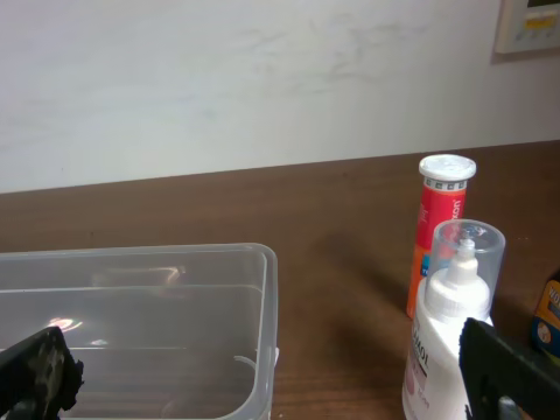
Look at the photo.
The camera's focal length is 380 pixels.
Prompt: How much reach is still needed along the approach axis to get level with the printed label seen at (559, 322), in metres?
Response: 0.122 metres

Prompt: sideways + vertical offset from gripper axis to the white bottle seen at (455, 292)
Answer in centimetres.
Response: right 10.1 centimetres; down 4.2 centimetres

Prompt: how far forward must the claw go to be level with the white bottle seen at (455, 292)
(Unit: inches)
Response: 3.1 inches

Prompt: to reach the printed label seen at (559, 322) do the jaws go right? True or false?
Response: true

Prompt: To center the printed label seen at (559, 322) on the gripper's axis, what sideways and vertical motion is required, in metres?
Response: right 0.203 metres; down 0.099 metres

